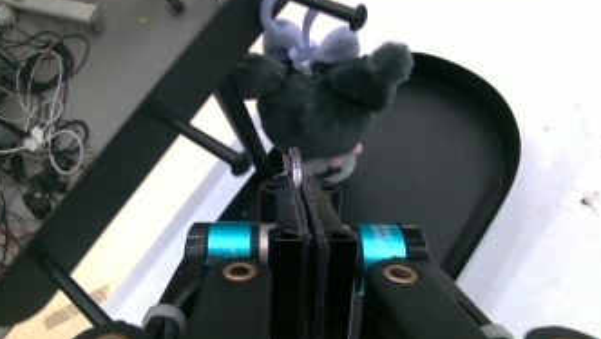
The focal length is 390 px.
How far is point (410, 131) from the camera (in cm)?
31.0
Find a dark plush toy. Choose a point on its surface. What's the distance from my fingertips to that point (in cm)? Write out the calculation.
Where the fingertips would meet: at (292, 216), depth: about 11.4 cm
Dark plush toy: at (321, 93), depth: about 19.1 cm
Ahead = object depth - fingertip depth = 19.1 - 11.4 = 7.7 cm
Right of the fingertips: about 2.1 cm
Down from the fingertips: about -5.5 cm
Distance = sqrt(ahead^2 + right^2 + down^2) = sqrt(7.7^2 + 2.1^2 + (-5.5)^2) = 9.7 cm
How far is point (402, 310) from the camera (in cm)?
6.1
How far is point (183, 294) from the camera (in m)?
0.072
